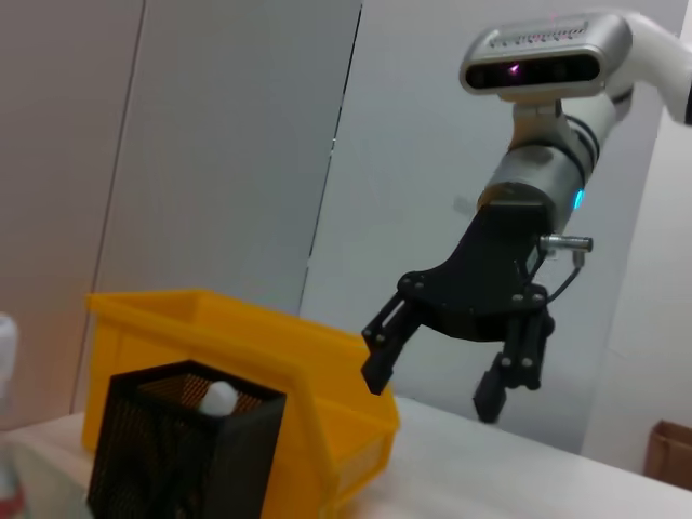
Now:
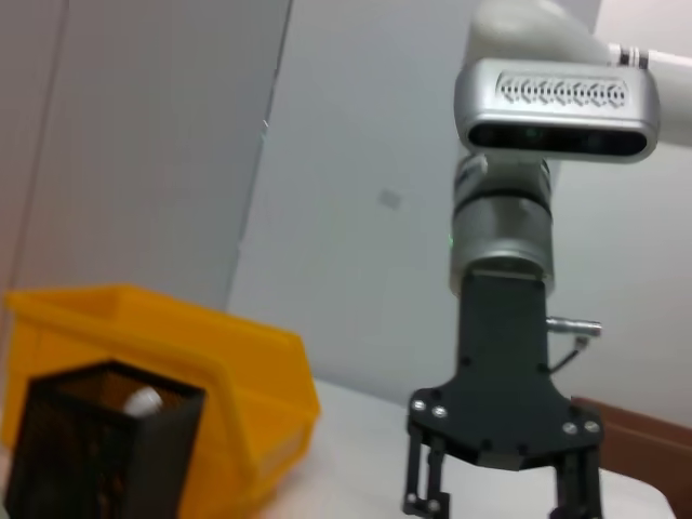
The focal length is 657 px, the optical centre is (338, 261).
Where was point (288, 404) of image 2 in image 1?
[367, 414]
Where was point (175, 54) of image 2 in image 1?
[252, 61]
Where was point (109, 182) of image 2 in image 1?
[188, 188]
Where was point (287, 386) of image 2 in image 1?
[366, 395]
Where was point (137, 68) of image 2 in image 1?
[216, 75]
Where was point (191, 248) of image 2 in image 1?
[267, 256]
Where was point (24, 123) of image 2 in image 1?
[107, 129]
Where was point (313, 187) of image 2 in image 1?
[388, 195]
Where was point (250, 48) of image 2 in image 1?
[325, 55]
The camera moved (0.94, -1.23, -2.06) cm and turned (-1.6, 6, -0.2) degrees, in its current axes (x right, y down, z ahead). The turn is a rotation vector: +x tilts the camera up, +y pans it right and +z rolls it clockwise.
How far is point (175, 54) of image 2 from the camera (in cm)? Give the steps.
Match in image 1: (252, 61)
Lens distortion: small
Corrected for the turn = (252, 61) rotated by (1.6, -6, 0.2) degrees = (180, 36)
Disparity in y = 36 - 54 = -18 px
Pixels from centre = 36 - 261 = -225 px
Depth = (focal length * move down - pixels from centre * move ahead) / disparity = (657 * (-1.23) - (-225) * (-2.06)) / (-18) = (-808.11 - 463.5) / (-18) = -1271.61 / (-18) = 70.6 cm
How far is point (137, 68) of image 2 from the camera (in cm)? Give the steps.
Match in image 1: (216, 75)
Lens distortion: small
Corrected for the turn = (216, 75) rotated by (1.6, -6, 0.2) degrees = (142, 49)
Disparity in y = 49 - 68 = -19 px
Pixels from centre = 49 - 261 = -212 px
Depth = (focal length * move down - pixels from centre * move ahead) / disparity = (657 * (-1.23) - (-212) * (-2.06)) / (-19) = (-808.11 - 436.72) / (-19) = -1244.83 / (-19) = 65.5 cm
